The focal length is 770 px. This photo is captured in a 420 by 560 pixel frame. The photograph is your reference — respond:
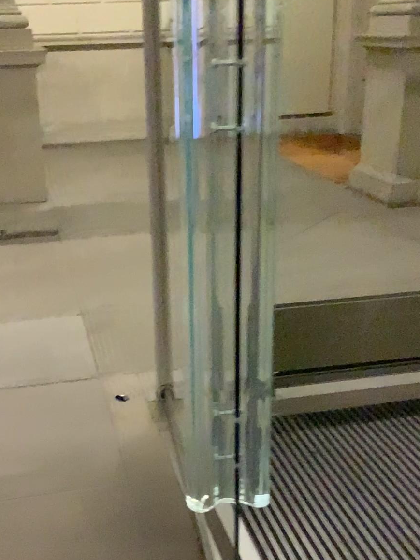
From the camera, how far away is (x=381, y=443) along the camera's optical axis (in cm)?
294

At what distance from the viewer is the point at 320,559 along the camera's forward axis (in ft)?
7.45

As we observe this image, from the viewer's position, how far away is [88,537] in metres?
2.36

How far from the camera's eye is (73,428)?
9.97 ft

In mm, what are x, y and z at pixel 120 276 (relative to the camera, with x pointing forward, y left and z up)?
(4910, 571, 21)

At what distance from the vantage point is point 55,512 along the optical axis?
2.48m

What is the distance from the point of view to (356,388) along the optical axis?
326cm

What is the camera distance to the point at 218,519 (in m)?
2.40

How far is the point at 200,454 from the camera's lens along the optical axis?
1999 millimetres

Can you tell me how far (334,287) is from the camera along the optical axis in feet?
15.4

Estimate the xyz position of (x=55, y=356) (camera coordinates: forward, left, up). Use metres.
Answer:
(3.74, 0.76, -0.38)

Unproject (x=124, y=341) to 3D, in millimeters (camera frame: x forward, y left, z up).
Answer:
(3914, 439, -318)
